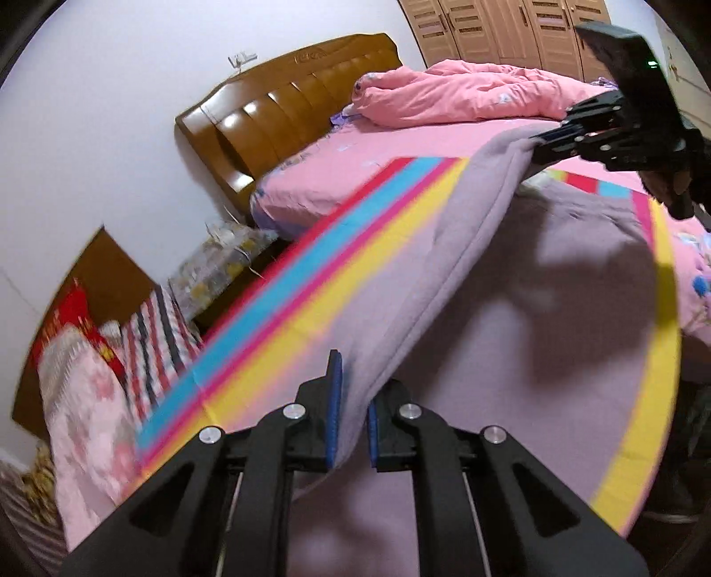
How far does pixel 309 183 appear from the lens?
3.106ft

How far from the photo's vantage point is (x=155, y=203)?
3.516 feet

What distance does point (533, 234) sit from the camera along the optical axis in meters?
0.28

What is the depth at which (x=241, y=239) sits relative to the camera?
112.2 centimetres

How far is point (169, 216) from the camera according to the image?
1151mm

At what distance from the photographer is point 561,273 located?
23.7 centimetres

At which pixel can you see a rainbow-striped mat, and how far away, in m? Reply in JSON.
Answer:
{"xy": [284, 310], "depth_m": 0.384}

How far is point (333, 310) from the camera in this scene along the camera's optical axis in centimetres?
34.9

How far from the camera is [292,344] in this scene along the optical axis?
335 mm

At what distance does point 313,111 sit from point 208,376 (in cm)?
152.4

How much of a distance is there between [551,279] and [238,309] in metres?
0.45

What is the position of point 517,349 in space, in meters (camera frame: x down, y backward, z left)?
(0.051, -0.216, -0.149)

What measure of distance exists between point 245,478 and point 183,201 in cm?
151.6

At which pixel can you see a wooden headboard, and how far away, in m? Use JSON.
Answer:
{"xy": [284, 119], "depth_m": 1.239}

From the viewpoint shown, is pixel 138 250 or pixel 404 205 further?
pixel 138 250

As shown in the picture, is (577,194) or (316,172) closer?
(577,194)

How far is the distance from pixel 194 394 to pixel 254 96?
1466 mm

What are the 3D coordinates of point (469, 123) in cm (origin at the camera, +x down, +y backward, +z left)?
(-65.0, -83.1, -43.8)

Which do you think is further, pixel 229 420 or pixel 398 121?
pixel 398 121
